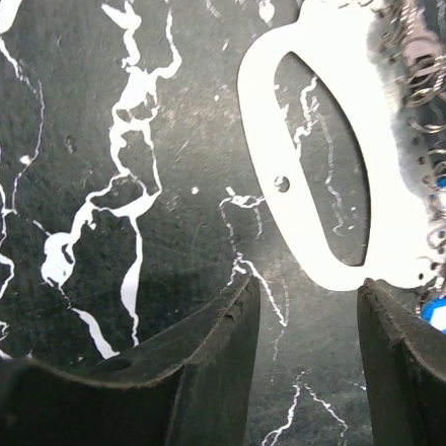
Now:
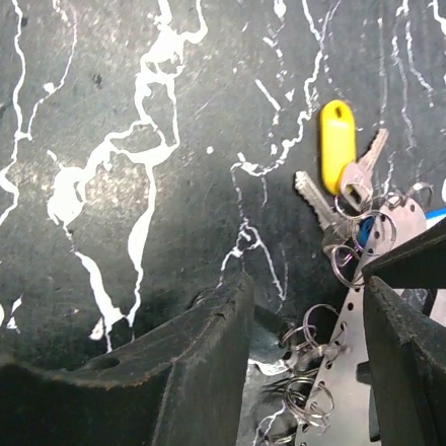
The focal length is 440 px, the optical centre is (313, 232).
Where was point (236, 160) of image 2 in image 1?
[225, 195]
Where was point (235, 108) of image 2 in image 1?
[220, 140]
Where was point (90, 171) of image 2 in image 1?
[76, 232]
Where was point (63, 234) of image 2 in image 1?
[59, 294]
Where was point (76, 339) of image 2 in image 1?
hidden
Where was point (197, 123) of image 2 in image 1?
[178, 164]
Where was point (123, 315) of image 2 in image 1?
hidden
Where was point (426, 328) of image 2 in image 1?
on the gripper
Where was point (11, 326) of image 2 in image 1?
hidden
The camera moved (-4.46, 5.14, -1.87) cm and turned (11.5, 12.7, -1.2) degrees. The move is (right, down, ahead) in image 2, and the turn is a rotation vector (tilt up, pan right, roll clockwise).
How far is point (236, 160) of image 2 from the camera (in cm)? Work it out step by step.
Same point in image 1: (225, 195)
Lens distortion: small
With the camera's turn undone = (225, 195) rotated by (-11.5, -12.7, 1.2) degrees = (116, 281)
Parallax in y = 281 - 160 = 121 px
Pixels from centre = 281 - 232 = 49 px
Depth = (focal length * move down - pixels from centre * move ahead) / parallax = (440 * 5.14 - 49 * (-1.87)) / 121 = (2261.6 - (-91.63)) / 121 = 2353.23 / 121 = 19.4 cm
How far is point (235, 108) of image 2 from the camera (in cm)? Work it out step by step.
Same point in image 1: (220, 140)
Lens distortion: small
With the camera's turn undone = (220, 140) rotated by (-11.5, -12.7, 1.2) degrees = (116, 223)
Parallax in x = 116 - 235 = -119 px
Pixels from centre = 116 - 313 = -197 px
Depth = (focal length * move right - pixels from centre * move ahead) / parallax = (440 * (-4.46) - (-197) * (-1.87)) / (-119) = (-1962.4 - 368.39) / (-119) = -2330.79 / (-119) = 19.6 cm
